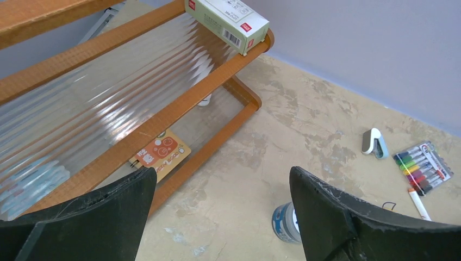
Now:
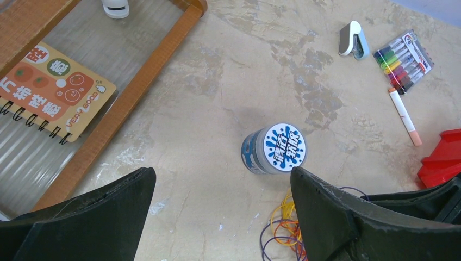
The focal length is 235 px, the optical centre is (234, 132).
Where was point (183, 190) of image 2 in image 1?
[221, 241]
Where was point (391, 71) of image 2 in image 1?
[410, 173]
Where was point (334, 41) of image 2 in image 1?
[357, 141]
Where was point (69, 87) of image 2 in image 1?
[162, 146]
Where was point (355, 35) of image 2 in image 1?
[375, 139]
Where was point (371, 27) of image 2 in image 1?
[390, 134]
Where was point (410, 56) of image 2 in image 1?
[428, 163]
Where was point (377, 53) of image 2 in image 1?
[396, 156]
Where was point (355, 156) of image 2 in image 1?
hidden
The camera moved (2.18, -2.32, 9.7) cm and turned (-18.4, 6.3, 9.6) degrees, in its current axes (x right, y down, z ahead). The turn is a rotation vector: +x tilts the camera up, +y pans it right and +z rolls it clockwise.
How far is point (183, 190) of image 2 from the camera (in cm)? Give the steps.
Same point in image 1: (221, 241)
Lens distortion: small
Corrected for the turn = (221, 241) rotated by (18.4, -6.3, -9.6) degrees = (208, 162)
Shift in y = 162 − 190 = -28 px
Pixels from centre = 162 − 132 = 30 px
Depth = (focal length × move down − pixels from centre × move ahead) ÷ shift = (235 × (-2.32) − 30 × 9.7) ÷ (-28) = (-545.2 − 291) ÷ (-28) = -836.2 ÷ (-28) = 29.9 cm
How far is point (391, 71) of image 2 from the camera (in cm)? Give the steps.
Same point in image 1: (410, 173)
Lens distortion: small
Corrected for the turn = (410, 173) rotated by (18.4, -6.3, -9.6) degrees = (373, 71)
Shift in x = 373 − 391 = -18 px
Pixels from centre = 373 − 234 = 139 px
Depth = (focal length × move right − pixels from centre × move ahead) ÷ shift = (235 × 2.18 − 139 × 9.7) ÷ (-18) = (512.3 − 1348.3) ÷ (-18) = -836 ÷ (-18) = 46.4 cm
